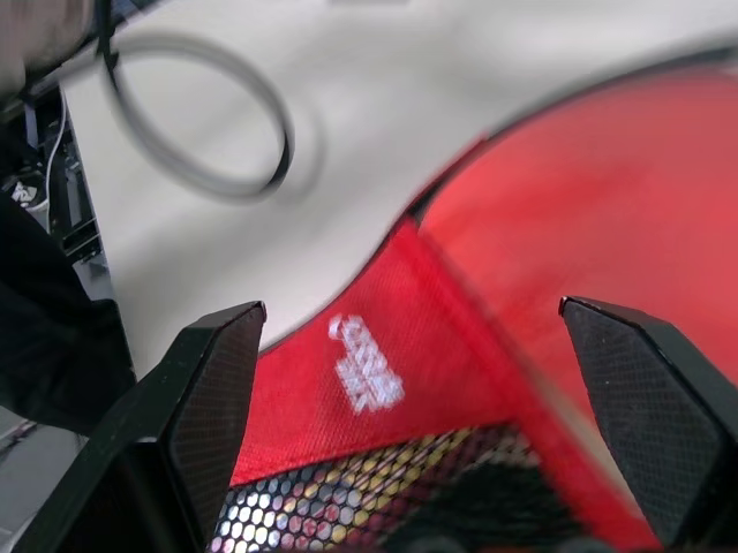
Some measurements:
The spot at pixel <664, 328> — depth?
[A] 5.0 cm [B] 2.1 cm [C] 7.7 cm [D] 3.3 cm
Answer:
[C] 7.7 cm
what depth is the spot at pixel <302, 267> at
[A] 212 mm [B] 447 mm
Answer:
[A] 212 mm
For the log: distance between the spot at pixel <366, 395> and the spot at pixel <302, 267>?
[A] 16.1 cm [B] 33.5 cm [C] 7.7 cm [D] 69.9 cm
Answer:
[C] 7.7 cm
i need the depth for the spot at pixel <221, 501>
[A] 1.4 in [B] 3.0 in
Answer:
[B] 3.0 in
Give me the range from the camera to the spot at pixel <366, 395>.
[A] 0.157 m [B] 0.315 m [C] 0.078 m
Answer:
[A] 0.157 m
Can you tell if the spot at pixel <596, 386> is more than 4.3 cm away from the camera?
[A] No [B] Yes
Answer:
[B] Yes
